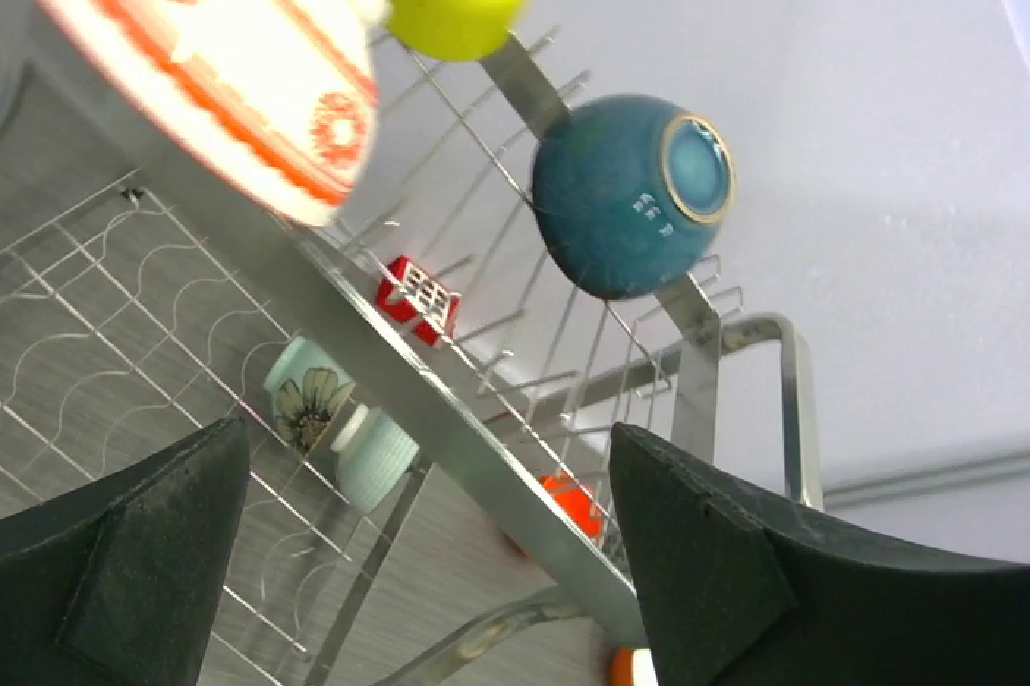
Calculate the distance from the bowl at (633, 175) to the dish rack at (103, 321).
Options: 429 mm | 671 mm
429 mm
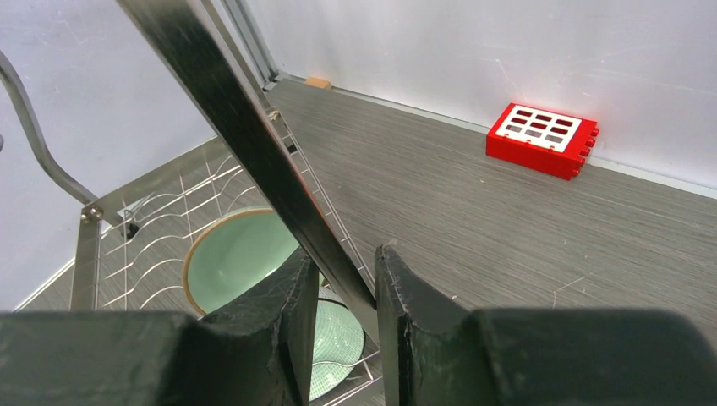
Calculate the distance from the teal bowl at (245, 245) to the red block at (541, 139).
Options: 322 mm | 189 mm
322 mm
